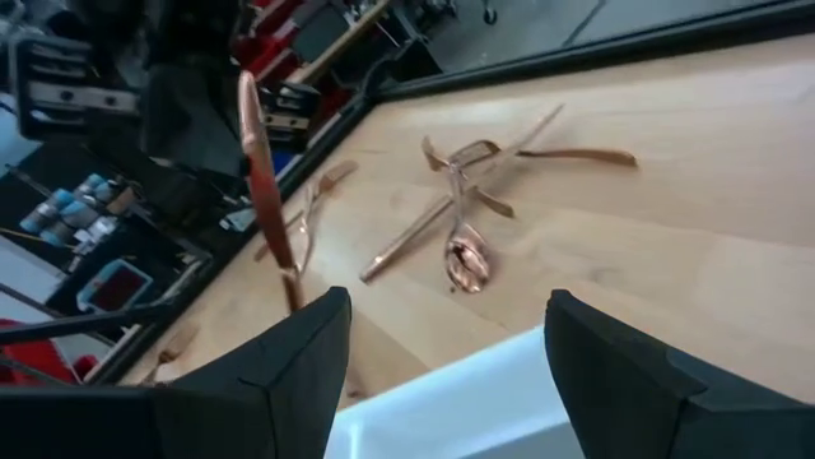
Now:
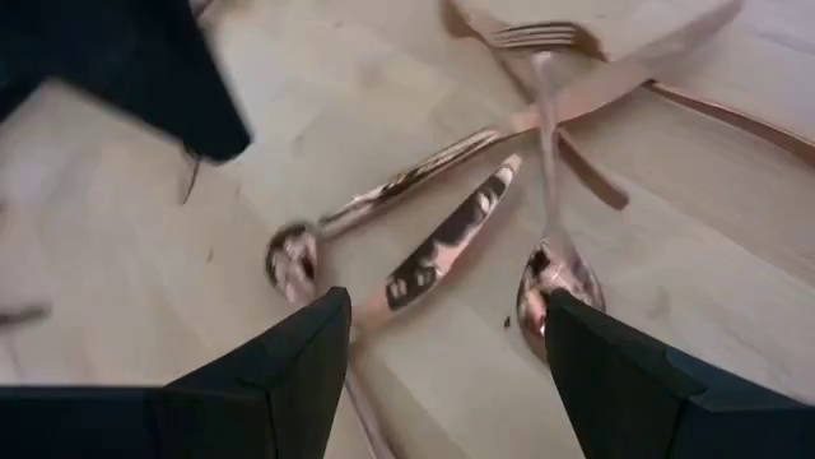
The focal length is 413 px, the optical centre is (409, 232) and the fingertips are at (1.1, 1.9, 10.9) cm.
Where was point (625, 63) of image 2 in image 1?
[508, 149]
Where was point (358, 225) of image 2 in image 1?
[379, 270]
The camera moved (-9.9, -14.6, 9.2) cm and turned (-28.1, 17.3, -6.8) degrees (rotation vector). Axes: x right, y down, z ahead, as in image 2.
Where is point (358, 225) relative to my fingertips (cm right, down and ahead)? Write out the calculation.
In image 1: (379, 270)
Lens distortion: small
With the camera's turn undone = (379, 270) rotated by (28.1, -17.3, 6.8) degrees = (244, 38)
Parallax in y = 38 - 225 = -187 px
Pixels from centre = 38 - 232 = -194 px
Depth = (focal length · move down - pixels from centre · move ahead) / parallax = (413 · (-14.6) - (-194) · 9.2) / (-187) = (-6029.8 - (-1784.8)) / (-187) = -4245 / (-187) = 22.7 cm
Right of the camera = (x - centre x) · depth / focal length = (358 - 409) · 22.7 / 413 = -2.8 cm
Down from the camera = (y - centre y) · depth / focal length = (225 - 232) · 22.7 / 413 = -0.4 cm
From the fingertips = (right, down, depth) - fingertips = (-2.8, -0.4, 22.7) - (1.1, 1.9, 10.9) = (-3.9, -2.3, 11.8) cm
Between the fingers? no
